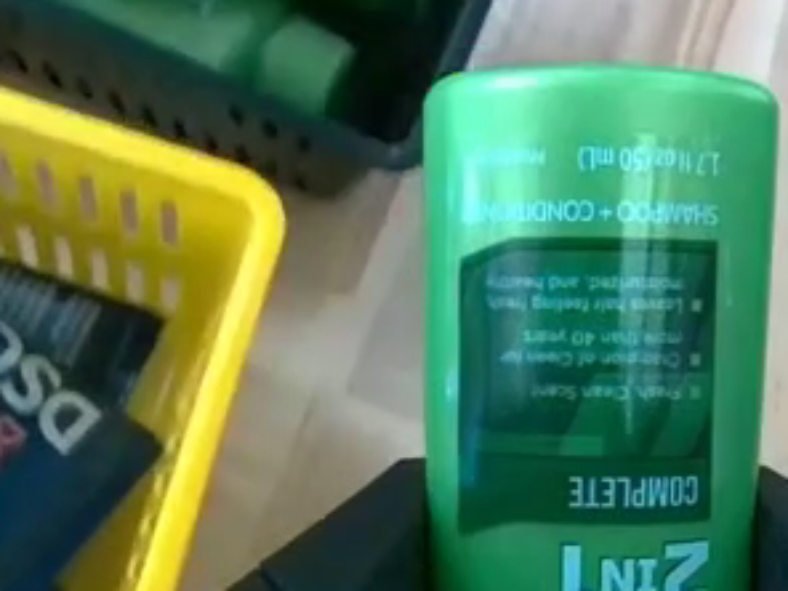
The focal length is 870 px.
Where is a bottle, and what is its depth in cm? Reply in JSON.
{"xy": [597, 163], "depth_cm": 8.0}
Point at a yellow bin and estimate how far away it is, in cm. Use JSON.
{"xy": [137, 216], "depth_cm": 15.3}
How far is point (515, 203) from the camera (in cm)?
8.2
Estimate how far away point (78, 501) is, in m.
0.148
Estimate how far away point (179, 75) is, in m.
0.159
